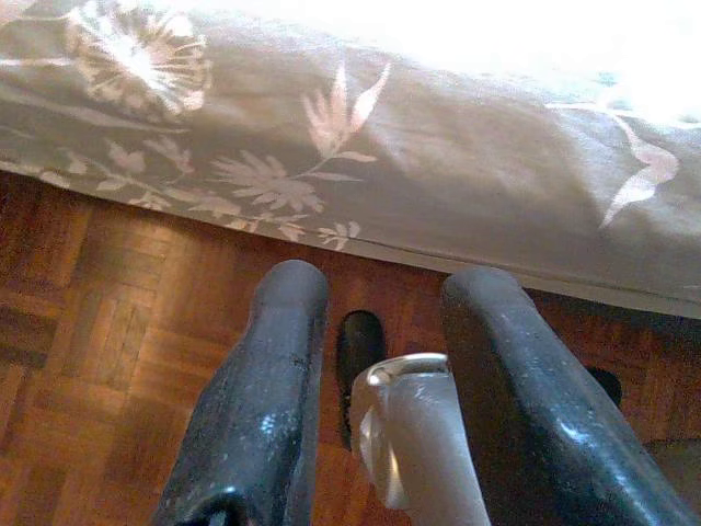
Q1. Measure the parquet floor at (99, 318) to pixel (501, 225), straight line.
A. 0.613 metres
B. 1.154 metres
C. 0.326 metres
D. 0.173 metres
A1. A. 0.613 metres

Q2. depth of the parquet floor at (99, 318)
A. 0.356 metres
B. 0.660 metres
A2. B. 0.660 metres

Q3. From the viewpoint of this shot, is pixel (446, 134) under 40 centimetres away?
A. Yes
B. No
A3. A. Yes

